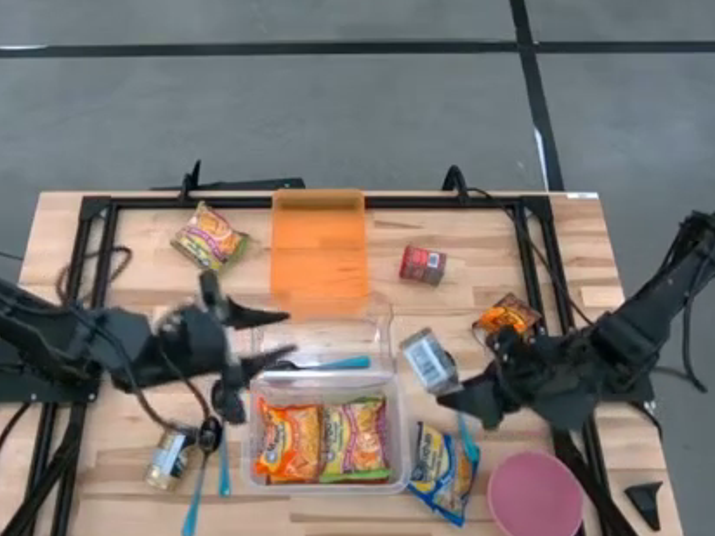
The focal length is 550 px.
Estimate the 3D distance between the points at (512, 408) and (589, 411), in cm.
12.9
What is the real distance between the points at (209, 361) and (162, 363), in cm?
6.1
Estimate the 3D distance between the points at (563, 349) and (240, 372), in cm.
57.7
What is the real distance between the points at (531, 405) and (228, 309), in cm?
40.6
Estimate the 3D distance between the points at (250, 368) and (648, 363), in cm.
45.5
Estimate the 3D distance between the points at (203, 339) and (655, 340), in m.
0.514
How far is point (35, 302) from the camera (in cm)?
64.5
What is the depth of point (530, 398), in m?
0.703
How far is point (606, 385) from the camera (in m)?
0.637
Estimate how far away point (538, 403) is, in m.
0.703
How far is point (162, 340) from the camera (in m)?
0.629
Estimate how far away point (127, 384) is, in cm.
61.8
